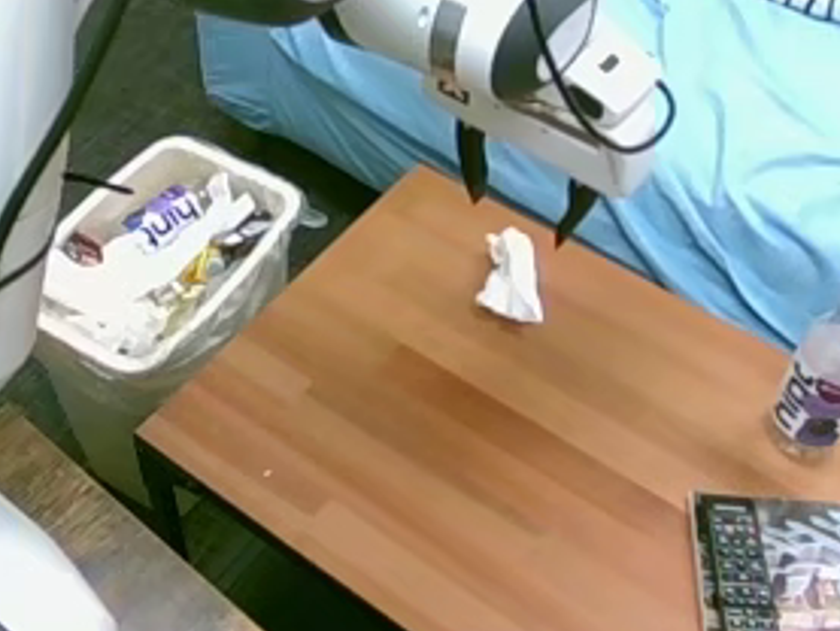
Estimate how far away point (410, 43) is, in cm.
78.2
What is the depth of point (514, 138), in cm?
95.3
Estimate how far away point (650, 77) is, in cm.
86.5
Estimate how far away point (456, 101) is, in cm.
97.6
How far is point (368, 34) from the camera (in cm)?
80.2
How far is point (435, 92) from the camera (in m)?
0.988
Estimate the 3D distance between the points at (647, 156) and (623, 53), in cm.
8.2
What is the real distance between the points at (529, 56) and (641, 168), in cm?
19.6
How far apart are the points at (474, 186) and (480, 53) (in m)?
0.298
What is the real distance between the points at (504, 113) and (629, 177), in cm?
11.4
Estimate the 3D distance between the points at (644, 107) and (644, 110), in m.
0.003
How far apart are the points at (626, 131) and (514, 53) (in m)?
0.163
